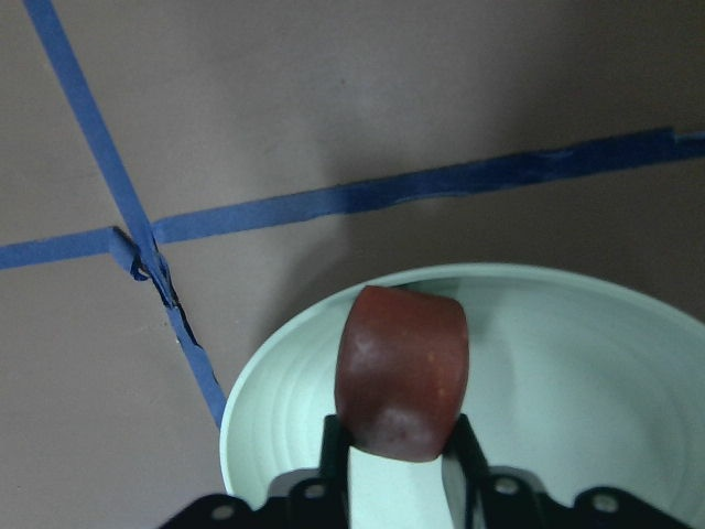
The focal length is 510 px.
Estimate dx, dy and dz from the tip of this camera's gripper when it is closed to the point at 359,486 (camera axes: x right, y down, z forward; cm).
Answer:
(-1.1, 3.7, 6.0)

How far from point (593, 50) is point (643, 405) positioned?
11.8 cm

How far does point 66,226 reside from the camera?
0.644 ft

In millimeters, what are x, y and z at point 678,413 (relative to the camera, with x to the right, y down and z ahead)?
(109, 50, 171)

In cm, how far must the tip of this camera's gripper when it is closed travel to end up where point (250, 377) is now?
5.7

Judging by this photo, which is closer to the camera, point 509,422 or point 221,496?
point 221,496

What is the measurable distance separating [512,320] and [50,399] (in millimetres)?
217

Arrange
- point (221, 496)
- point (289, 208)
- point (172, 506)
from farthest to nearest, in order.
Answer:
point (172, 506) > point (289, 208) > point (221, 496)

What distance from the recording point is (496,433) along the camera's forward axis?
195 millimetres

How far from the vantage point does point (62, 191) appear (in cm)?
18.9

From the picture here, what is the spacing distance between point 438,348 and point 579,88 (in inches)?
3.23

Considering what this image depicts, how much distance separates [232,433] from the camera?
0.636 ft

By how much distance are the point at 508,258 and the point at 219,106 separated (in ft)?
0.344

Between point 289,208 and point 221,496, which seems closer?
point 221,496

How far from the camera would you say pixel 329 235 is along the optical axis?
176 mm

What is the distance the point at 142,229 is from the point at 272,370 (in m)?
0.071

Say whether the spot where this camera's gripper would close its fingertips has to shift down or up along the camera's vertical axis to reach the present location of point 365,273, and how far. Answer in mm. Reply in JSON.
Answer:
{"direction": "up", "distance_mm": 55}

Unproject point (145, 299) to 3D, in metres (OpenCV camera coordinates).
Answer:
(-0.084, 0.013, 0.204)

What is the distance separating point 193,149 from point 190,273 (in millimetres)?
49

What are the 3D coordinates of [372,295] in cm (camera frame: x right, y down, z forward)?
(0.5, 0.9, 15.3)

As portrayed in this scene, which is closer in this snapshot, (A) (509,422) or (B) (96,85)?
(B) (96,85)

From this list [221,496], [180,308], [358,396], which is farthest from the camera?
[180,308]

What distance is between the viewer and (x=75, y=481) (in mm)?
270

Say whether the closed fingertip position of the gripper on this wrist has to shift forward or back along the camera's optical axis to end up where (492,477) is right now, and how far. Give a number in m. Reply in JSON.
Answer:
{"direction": "back", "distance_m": 0.043}

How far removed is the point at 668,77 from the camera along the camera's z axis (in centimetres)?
13.5

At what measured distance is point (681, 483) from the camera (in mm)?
183

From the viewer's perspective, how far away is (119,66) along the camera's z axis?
0.163 m
